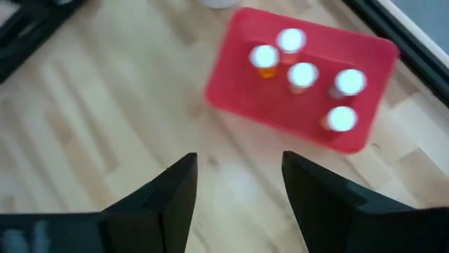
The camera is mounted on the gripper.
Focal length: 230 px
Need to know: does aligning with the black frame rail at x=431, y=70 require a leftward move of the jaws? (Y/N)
N

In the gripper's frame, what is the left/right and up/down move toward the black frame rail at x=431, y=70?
The alignment correction needed for the black frame rail at x=431, y=70 in the gripper's own frame is 23.3 centimeters to the right and 2.3 centimeters up.

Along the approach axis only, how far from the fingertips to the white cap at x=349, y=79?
The gripper's remaining advance to be level with the white cap at x=349, y=79 is 14.8 centimeters.

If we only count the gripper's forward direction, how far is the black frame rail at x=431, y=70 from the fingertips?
The approach-axis offset between the TCP and the black frame rail at x=431, y=70 is 17.7 centimeters.

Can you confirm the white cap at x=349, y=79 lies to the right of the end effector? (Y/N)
Y

